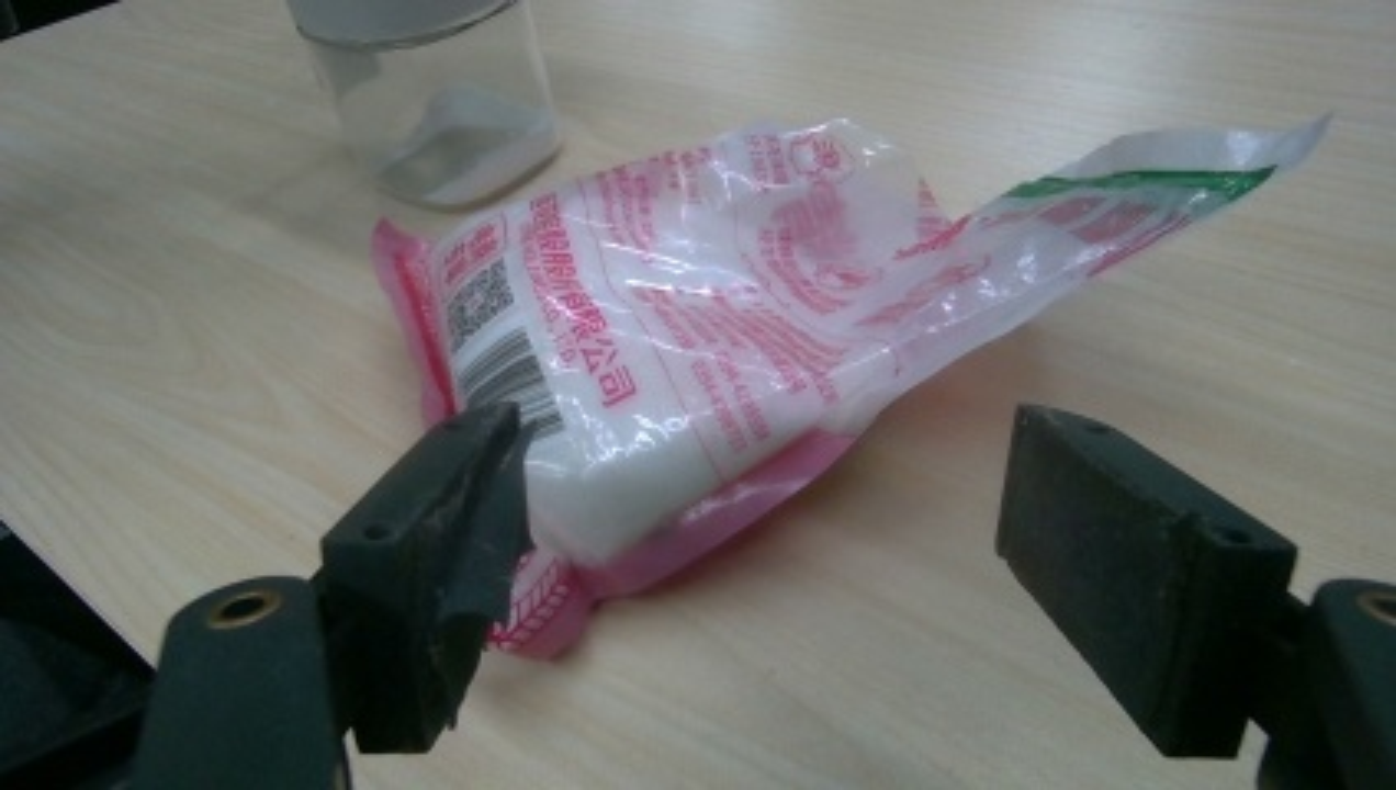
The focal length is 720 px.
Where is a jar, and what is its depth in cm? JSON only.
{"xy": [436, 90], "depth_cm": 25.7}
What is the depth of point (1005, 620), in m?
0.154
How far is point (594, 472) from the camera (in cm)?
14.3
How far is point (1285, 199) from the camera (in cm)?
25.0
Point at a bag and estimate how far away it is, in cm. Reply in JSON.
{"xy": [709, 311], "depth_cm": 16.9}
